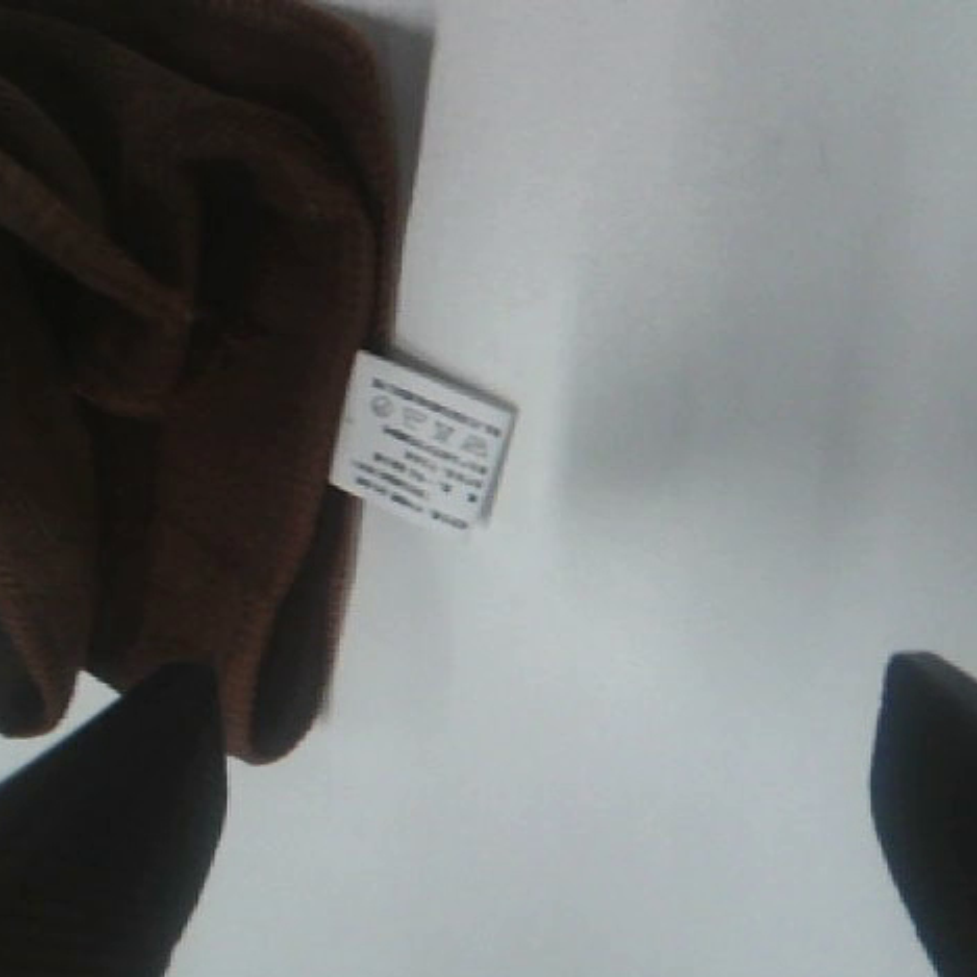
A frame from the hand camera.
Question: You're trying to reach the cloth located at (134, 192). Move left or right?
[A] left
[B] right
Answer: A

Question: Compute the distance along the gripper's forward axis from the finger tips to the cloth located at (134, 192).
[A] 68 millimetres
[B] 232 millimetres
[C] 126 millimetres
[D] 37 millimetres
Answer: A

